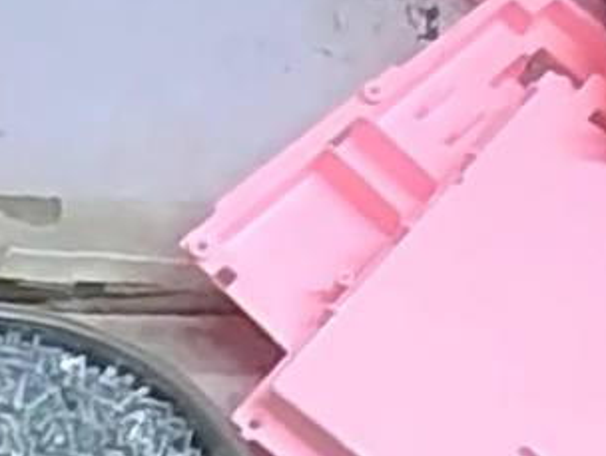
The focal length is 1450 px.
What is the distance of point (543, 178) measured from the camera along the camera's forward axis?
40.5 centimetres

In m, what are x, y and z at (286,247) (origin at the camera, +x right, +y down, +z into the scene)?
(-0.004, 0.005, 0.397)

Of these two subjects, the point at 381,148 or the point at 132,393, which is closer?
the point at 132,393

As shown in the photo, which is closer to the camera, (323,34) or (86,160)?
(86,160)

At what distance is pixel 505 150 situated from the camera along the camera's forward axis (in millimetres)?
408

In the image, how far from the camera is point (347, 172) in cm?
40.7

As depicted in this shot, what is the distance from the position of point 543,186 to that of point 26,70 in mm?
162

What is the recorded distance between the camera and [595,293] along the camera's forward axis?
0.396 metres

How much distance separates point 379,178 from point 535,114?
0.051m

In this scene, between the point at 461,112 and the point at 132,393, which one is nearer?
the point at 132,393

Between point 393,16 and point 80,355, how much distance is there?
193mm

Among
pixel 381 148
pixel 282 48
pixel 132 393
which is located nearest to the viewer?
pixel 132 393

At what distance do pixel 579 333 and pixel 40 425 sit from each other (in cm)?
14.4

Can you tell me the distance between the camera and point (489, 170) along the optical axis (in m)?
0.401

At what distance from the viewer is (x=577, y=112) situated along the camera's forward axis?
42.3cm

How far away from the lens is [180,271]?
402 millimetres

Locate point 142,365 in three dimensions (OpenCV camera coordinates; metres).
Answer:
(-0.039, 0.034, 0.365)

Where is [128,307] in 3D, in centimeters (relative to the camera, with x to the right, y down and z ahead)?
(-4.7, 2.1, 39.9)

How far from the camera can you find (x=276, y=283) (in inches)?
15.47

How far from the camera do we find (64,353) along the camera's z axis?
14.31 inches

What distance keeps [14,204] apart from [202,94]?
0.239ft

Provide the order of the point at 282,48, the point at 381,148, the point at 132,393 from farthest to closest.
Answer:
the point at 282,48
the point at 381,148
the point at 132,393

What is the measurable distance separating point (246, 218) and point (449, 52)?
91 millimetres
